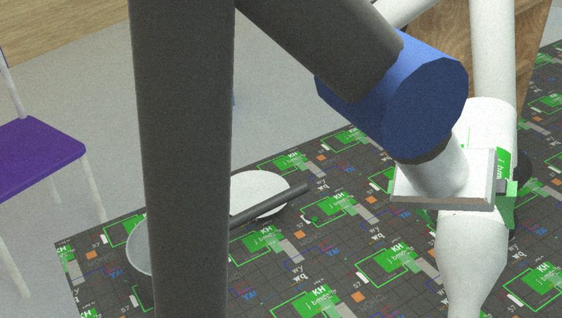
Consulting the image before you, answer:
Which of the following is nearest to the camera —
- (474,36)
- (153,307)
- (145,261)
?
(474,36)

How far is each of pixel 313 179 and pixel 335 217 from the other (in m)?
0.129

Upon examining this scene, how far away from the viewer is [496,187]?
467 mm

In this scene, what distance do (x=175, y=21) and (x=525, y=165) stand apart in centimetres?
81.4

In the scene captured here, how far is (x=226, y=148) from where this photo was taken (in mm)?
318

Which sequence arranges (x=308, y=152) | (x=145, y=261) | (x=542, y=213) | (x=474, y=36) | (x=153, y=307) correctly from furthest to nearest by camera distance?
1. (x=308, y=152)
2. (x=542, y=213)
3. (x=145, y=261)
4. (x=153, y=307)
5. (x=474, y=36)

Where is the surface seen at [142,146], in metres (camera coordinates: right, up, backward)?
(-0.084, 0.007, -0.310)

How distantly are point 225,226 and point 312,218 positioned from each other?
68.5 cm

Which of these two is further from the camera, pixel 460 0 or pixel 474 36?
pixel 460 0

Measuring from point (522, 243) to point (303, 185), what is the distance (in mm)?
428

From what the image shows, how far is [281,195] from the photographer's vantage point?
0.921 metres

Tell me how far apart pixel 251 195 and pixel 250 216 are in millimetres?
189

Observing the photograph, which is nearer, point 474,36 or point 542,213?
point 474,36

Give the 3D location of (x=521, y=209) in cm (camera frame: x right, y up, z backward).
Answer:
(48.7, -10.1, -103.3)

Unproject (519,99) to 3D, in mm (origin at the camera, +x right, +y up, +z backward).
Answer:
(569, 141, -1217)

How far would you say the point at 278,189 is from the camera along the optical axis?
1098 millimetres

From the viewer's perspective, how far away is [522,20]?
1.130 metres

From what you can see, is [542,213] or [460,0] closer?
[460,0]

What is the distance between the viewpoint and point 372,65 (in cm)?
31.5

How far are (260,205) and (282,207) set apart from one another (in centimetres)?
12.9

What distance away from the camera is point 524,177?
2.954ft

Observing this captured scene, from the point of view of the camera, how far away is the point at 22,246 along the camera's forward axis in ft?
6.971

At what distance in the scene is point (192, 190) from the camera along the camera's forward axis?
0.314 meters
